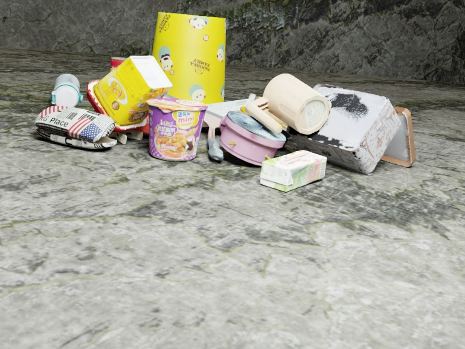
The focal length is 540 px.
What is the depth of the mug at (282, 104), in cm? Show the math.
Edges: (264, 89), (320, 128)
Real size across the line of sight ≈ 12.8 cm
Size in pixels = √((320 − 264)² + (128 − 89)²) = 68 px
Depth = focal length × real size ÷ size in pixels = 540 × 12.8 ÷ 68 = 101.6 cm
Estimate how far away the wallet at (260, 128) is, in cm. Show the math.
Edges: (233, 115), (283, 142)
Real size across the line of sight ≈ 11.7 cm
Size in pixels = √((283 − 233)² + (142 − 115)²) = 57 px
Depth = focal length × real size ÷ size in pixels = 540 × 11.7 ÷ 57 = 110.8 cm
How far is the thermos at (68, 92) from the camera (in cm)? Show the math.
Edges: (66, 73), (66, 106)
Real size across the line of sight ≈ 8.4 cm
Size in pixels = 106 − 73 = 33 px
Depth = focal length × real size ÷ size in pixels = 540 × 8.4 ÷ 33 = 137.5 cm
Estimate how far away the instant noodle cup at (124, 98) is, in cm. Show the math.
Edges: (96, 111), (162, 69)
Real size across the line of sight ≈ 14.8 cm
Size in pixels = √((162 − 96)² + (111 − 69)²) = 78 px
Depth = focal length × real size ÷ size in pixels = 540 × 14.8 ÷ 78 = 102.5 cm
